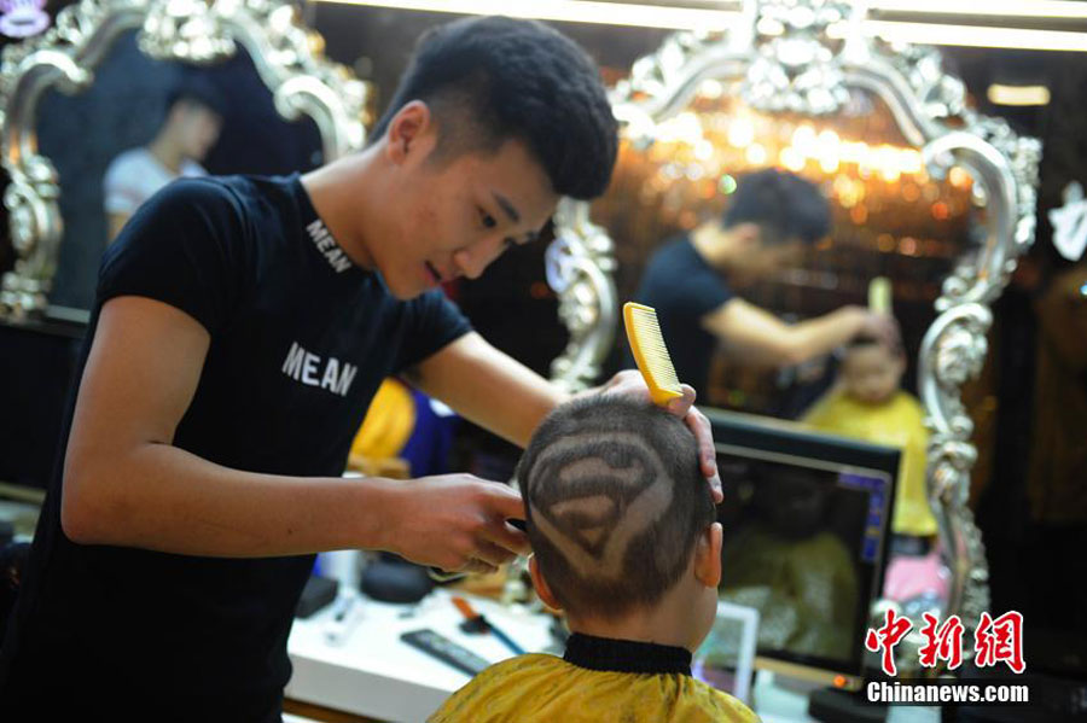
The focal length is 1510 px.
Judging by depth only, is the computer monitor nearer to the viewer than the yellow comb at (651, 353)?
No.
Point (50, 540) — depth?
1.31 m.
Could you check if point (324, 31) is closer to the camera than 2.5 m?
Yes.
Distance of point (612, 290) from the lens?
1.82 m.
